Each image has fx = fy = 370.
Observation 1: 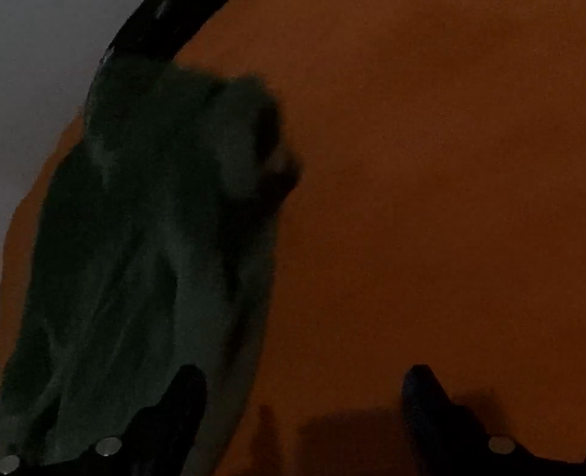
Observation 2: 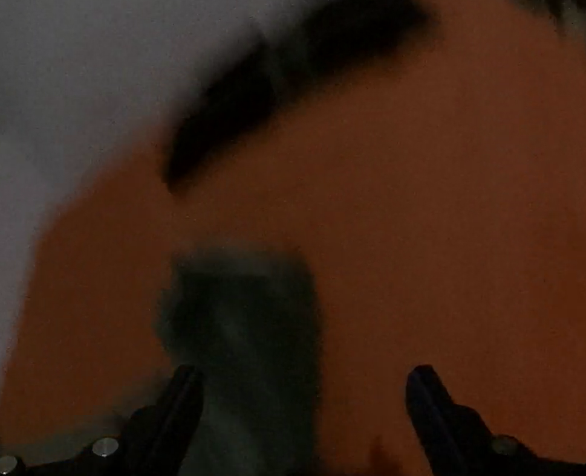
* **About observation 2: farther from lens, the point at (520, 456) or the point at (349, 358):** the point at (349, 358)
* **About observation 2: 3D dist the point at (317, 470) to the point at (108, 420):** 247 mm
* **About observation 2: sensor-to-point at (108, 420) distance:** 317 mm
